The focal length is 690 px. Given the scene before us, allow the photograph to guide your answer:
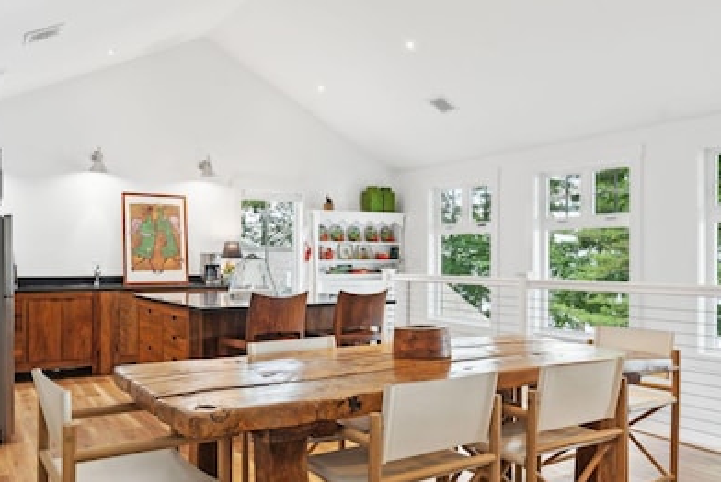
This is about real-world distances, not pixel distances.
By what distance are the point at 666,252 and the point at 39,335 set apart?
538 centimetres

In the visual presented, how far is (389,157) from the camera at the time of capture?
28.2ft

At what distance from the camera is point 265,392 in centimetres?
203

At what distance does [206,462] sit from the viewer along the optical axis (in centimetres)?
238

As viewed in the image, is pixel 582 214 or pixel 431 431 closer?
pixel 431 431

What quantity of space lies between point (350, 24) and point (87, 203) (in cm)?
312

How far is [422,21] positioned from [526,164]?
1.99 m

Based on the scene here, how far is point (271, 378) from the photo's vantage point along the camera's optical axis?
2.25 metres

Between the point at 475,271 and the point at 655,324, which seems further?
the point at 475,271

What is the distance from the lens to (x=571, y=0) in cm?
489

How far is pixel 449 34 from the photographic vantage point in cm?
578

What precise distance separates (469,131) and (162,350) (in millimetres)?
3923

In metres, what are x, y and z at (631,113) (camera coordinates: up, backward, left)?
(1.05, -5.83, -2.25)

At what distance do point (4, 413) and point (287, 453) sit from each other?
111 inches

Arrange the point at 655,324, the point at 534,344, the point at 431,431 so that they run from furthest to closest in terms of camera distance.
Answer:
the point at 655,324 → the point at 534,344 → the point at 431,431

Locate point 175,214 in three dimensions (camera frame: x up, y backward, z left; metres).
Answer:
(0.28, -7.36, 1.96)

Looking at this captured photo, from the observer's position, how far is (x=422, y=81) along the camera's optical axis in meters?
6.67

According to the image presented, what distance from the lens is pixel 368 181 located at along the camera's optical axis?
873 centimetres

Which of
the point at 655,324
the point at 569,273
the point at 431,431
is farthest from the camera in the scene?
the point at 569,273

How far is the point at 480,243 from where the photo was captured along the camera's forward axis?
778 centimetres

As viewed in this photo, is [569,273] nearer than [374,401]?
No

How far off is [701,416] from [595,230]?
1.89 metres

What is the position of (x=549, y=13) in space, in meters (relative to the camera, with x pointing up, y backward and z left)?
(1.63, -5.09, -1.36)
